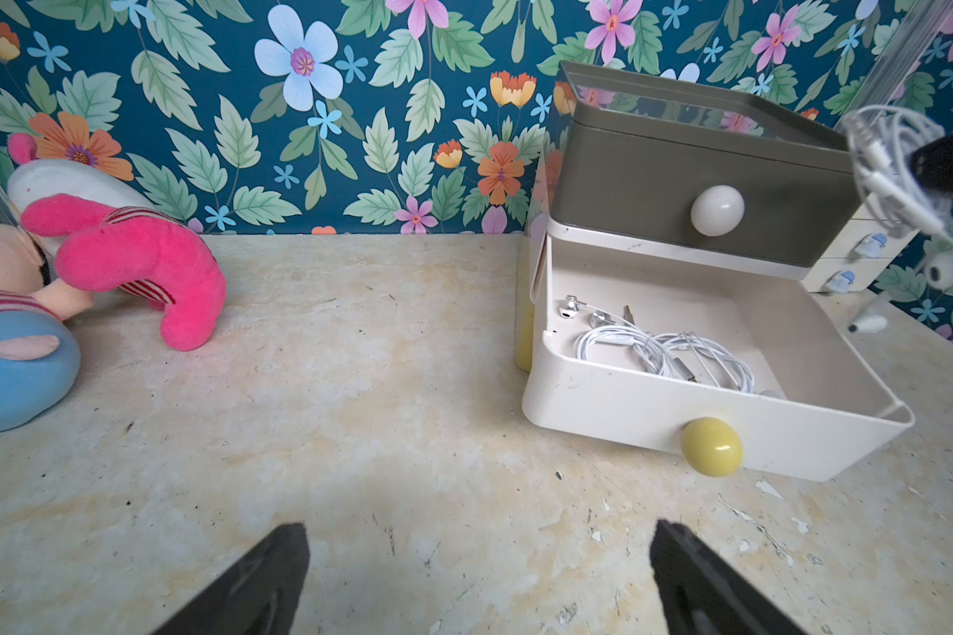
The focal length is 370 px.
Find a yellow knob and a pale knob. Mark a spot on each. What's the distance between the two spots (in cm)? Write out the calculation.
Yellow knob: at (710, 446), depth ≈ 19.0 cm
Pale knob: at (717, 211), depth ≈ 22.7 cm
Difference across the image ≈ 12.8 cm
Depth difference = 22.7 - 19.0 = 3.7 cm
Straight-line distance = √(difference across the image² + depth difference²) = √(12.8² + 3.7²) = 13.3 cm
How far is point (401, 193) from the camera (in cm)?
52.5
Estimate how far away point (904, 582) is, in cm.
26.6
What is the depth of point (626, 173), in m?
0.236
